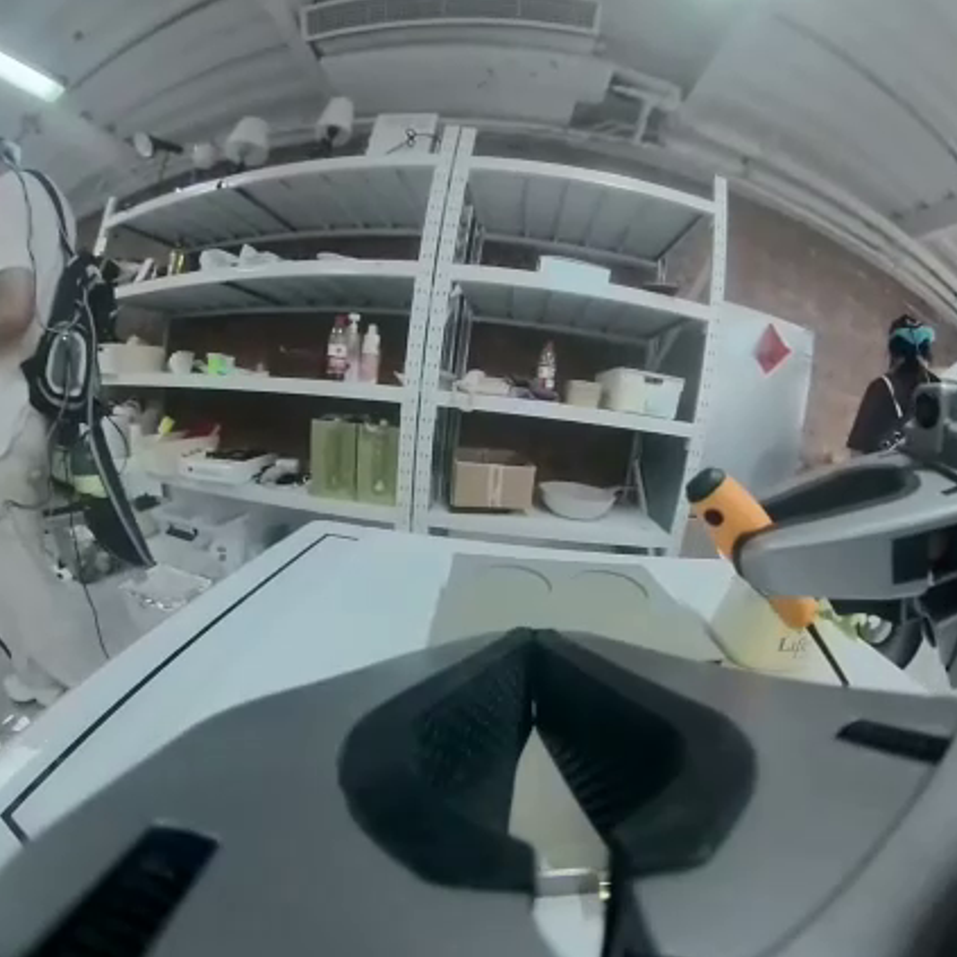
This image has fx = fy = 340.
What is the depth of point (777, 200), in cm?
141.5
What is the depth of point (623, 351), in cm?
168.9
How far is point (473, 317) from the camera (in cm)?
160.1
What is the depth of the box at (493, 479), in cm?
118.4
